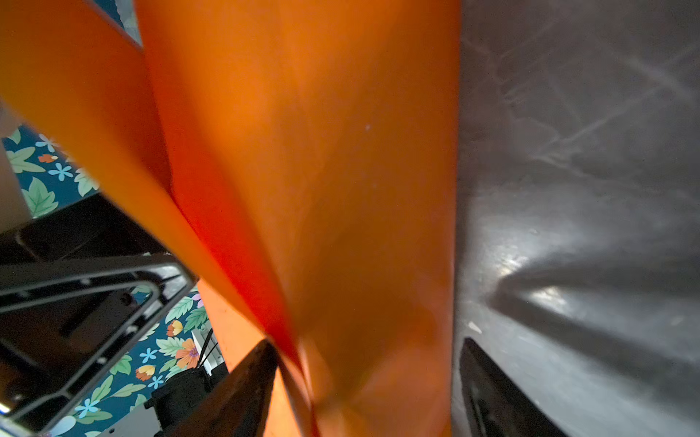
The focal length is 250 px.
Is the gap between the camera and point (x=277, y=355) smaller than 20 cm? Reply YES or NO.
YES
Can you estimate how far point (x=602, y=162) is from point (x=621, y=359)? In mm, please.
Looks like 59 mm.
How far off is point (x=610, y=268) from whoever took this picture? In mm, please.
It's roughly 72 mm from the lens.
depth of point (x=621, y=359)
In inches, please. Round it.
That's 3 in.
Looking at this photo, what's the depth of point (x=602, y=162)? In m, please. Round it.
0.07 m, roughly.
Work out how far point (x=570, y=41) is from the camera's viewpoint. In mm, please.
About 65 mm from the camera.
